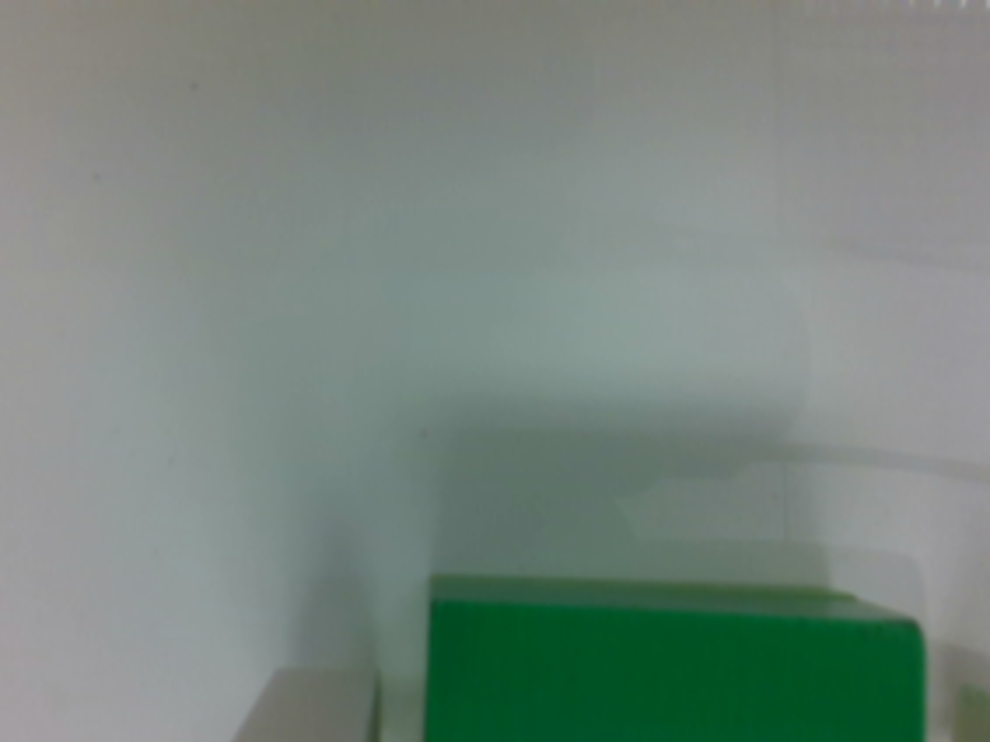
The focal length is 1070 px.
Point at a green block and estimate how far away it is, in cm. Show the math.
Position in the image: (599, 708)
Endpoints: (428, 708), (921, 708)
Span in pixels = 921 - 428 = 493 px
True span ≈ 5.4 cm
Distance from the camera = focal length × true span / span in pixels = 1070 × 5.4 / 493 = 11.7 cm
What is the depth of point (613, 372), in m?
0.150
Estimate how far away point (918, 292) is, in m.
0.151
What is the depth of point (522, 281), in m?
0.150
